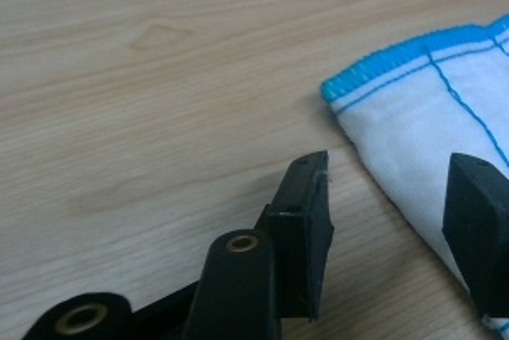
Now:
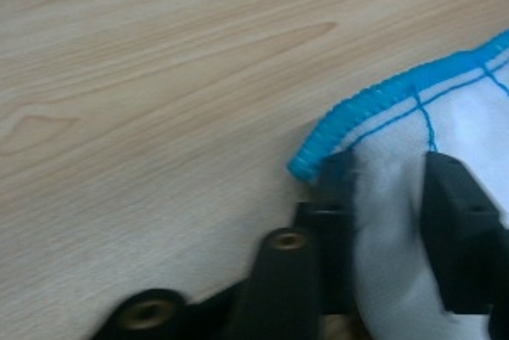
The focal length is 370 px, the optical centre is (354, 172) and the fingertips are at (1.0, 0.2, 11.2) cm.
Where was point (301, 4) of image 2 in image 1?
out of view
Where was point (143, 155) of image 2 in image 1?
[245, 60]
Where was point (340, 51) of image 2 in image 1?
[393, 8]
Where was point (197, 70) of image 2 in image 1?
[284, 8]
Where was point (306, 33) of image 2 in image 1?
out of view
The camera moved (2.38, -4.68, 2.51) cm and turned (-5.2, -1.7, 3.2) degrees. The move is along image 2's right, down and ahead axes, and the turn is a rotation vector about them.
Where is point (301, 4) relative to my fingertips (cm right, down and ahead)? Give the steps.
Same point in image 1: out of view, so can't triangulate
Depth ≈ 14.3 cm
Right of the camera = (x − centre x) × depth / focal length = (301 − 354) × 14.3 / 370 = -2.0 cm
Down from the camera = (y − centre y) × depth / focal length = (4 − 172) × 14.3 / 370 = -6.5 cm
Offset = (right, down, depth) − fingertips = (-2.0, -6.5, 14.3) − (1.0, 0.2, 11.2) = (-3.0, -6.7, 3.1) cm
Would the fingertips close on that exact spot? no
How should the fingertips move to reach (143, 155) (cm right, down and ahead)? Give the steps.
Same point in image 1: (245, 60)
Lens distortion: small
With the camera's turn undone = (245, 60) rotated by (5.2, 1.7, -3.2) degrees = (246, 30)
Parallax in y = 30 − 155 = -125 px
Pixels from centre = 30 − 172 = -142 px
Depth = (focal length × move down − pixels from centre × move ahead) / parallax = (370 × (-4.68) − (-142) × 2.51) / (-125) = (-1731.6 − (-356.42)) / (-125) = -1375.18 / (-125) = 11.0 cm
Right of the camera = (x − centre x) × depth / focal length = (143 − 354) × 11.0 / 370 = -6.3 cm
Down from the camera = (y − centre y) × depth / focal length = (155 − 172) × 11.0 / 370 = -0.5 cm
Offset = (right, down, depth) − fingertips = (-6.3, -0.5, 11.0) − (1.0, 0.2, 11.2) = (-7.3, -0.7, -0.2) cm
Would the fingertips close on that exact spot? no
